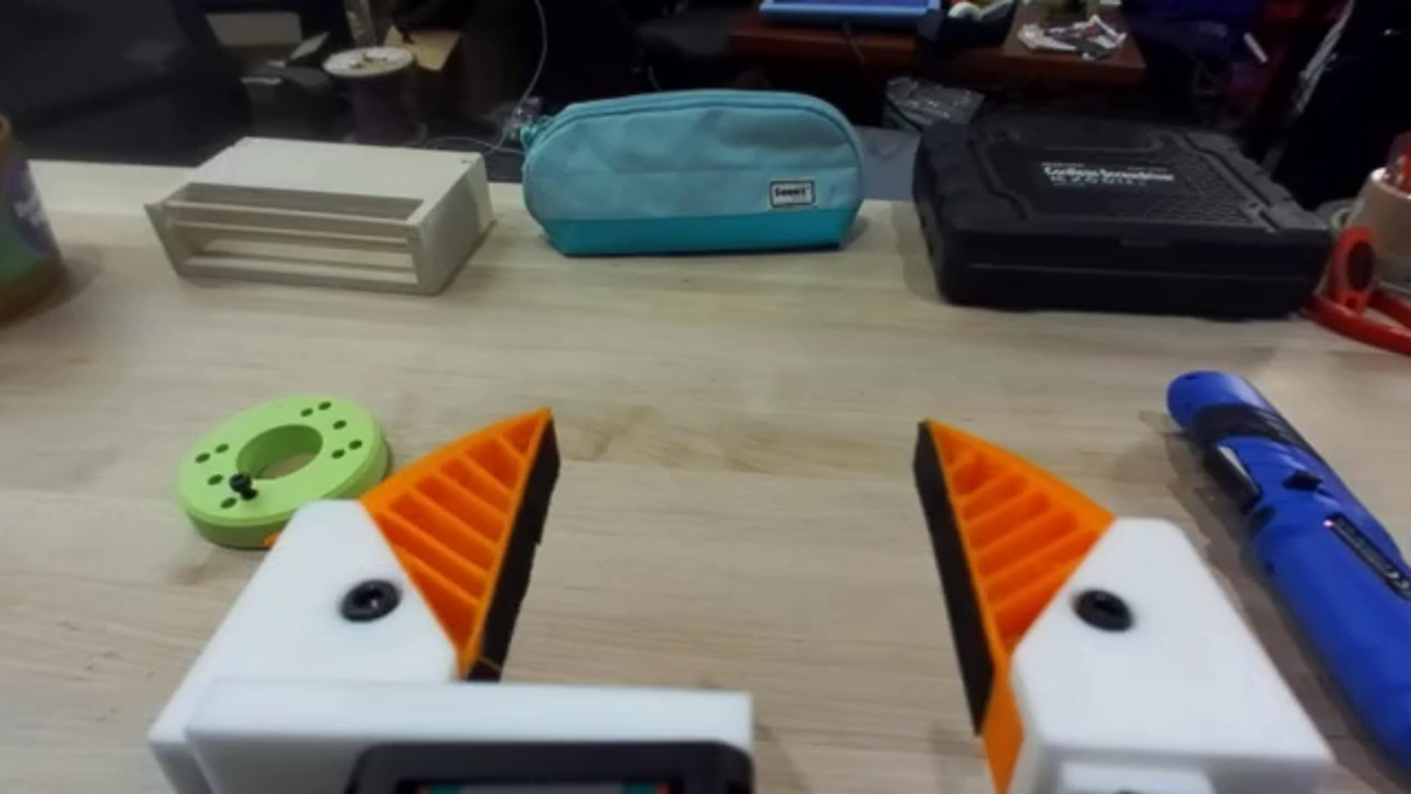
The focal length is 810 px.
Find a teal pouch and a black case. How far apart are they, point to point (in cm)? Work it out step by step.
Teal pouch: at (695, 166), depth ≈ 54.7 cm
Black case: at (1114, 199), depth ≈ 50.4 cm
Difference in the image plane ≈ 26.5 cm
Depth difference = 54.7 - 50.4 = 4.3 cm
Distance = √(difference in the image plane² + depth difference²) = √(26.5² + 4.3²) = 26.8 cm
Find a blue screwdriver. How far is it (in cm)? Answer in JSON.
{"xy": [1301, 519], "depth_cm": 33.1}
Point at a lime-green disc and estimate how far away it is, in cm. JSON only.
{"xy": [276, 464], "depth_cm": 39.9}
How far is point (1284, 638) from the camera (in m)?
0.329
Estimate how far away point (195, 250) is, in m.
0.542
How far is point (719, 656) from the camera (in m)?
0.321
